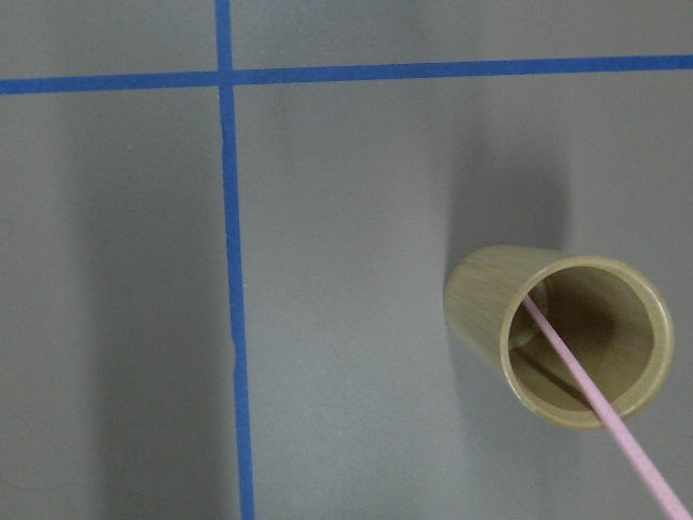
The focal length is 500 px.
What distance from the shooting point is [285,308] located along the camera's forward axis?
0.354 m

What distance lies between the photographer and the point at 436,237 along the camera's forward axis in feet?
1.156

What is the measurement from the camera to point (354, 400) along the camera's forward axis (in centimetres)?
36.0

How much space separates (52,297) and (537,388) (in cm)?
32.2

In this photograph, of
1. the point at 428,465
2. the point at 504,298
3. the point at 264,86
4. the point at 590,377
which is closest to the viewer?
the point at 504,298

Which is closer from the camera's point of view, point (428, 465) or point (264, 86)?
point (264, 86)

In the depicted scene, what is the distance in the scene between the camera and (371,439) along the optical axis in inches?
14.26

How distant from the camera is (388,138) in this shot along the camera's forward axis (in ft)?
1.136

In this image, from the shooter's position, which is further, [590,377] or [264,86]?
[264,86]

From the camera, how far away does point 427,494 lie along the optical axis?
0.366 meters

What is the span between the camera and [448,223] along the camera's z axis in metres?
0.352

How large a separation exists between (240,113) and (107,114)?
9.0 cm

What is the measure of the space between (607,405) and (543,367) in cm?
7.6

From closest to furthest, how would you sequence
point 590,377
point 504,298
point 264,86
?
point 504,298 → point 590,377 → point 264,86

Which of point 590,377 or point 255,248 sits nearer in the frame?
point 590,377

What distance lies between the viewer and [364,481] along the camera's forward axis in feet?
1.195

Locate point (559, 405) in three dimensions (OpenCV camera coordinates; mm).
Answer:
(102, 71, 242)

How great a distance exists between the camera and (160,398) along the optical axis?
0.357 m

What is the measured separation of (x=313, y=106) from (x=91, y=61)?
6.02 inches

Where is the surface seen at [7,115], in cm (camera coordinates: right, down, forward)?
(-23.2, -9.7, 33.9)

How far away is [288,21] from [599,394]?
29.4 centimetres

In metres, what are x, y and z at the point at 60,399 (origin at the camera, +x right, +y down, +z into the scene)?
(-0.205, 0.100, 0.355)

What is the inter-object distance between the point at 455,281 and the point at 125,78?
0.261 metres
